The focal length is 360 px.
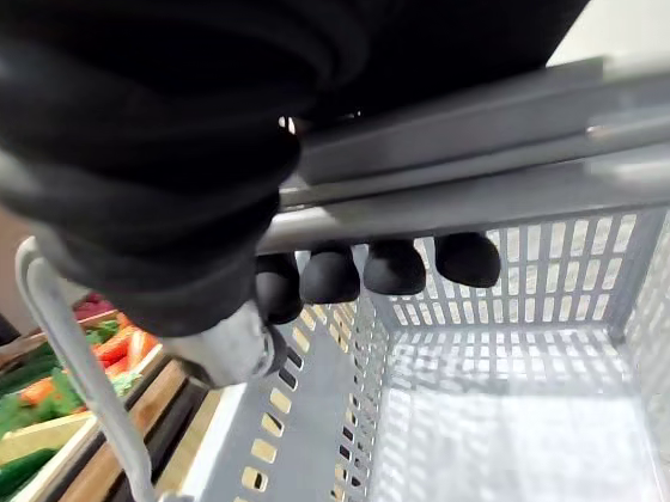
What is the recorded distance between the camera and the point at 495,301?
0.336 metres

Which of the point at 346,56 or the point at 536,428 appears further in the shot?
the point at 536,428

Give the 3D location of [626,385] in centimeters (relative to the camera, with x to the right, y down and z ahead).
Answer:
(22.0, 10.2, 27.4)

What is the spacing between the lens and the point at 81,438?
38.9 cm

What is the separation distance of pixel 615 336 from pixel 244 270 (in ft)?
1.150

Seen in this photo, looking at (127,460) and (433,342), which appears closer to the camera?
(127,460)

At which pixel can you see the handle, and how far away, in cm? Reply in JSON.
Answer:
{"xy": [515, 182], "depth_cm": 8.0}

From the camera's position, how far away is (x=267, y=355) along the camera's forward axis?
3.66 inches

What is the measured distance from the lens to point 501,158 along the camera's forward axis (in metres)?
0.078

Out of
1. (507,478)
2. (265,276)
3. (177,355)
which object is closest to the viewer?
(177,355)

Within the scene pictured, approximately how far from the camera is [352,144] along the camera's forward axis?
3.33 inches

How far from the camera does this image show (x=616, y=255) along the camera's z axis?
0.263 m

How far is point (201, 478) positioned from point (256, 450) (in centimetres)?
3.3

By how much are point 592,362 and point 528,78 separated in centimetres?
30.4

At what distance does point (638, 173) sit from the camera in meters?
0.073

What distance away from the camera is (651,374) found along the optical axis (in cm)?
25.4

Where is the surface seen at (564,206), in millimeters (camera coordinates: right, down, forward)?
(49, -9, 81)

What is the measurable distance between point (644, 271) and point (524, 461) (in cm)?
16.0
